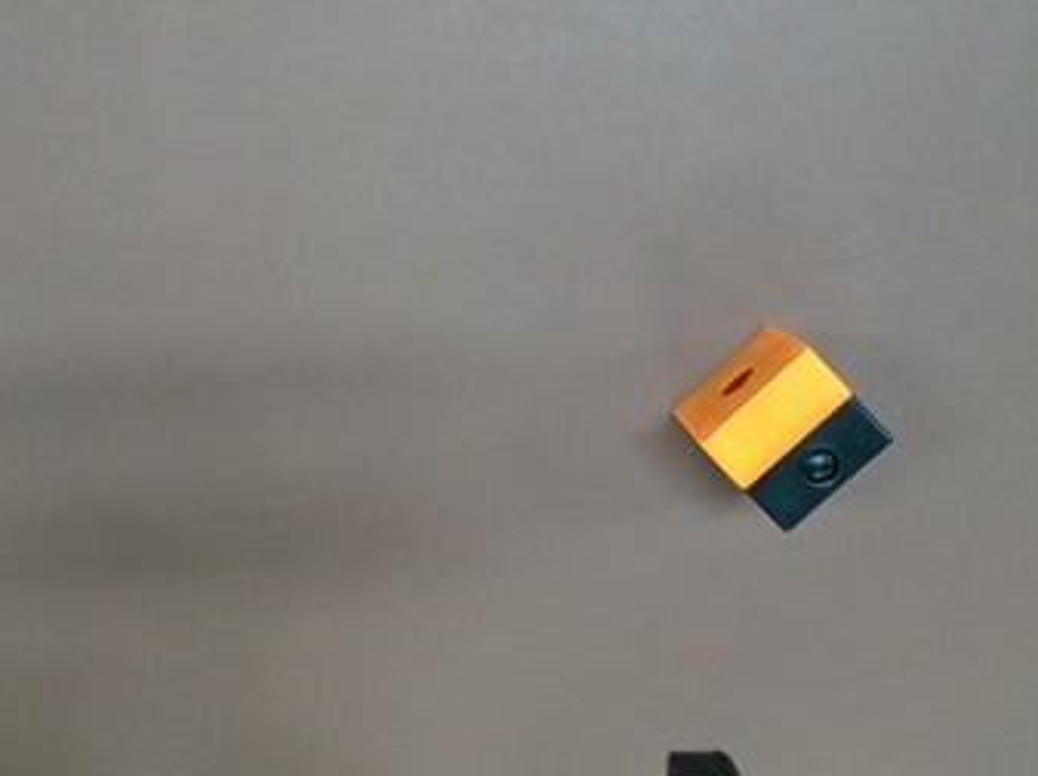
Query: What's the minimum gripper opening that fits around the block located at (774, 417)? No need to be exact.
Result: About 9 centimeters across.
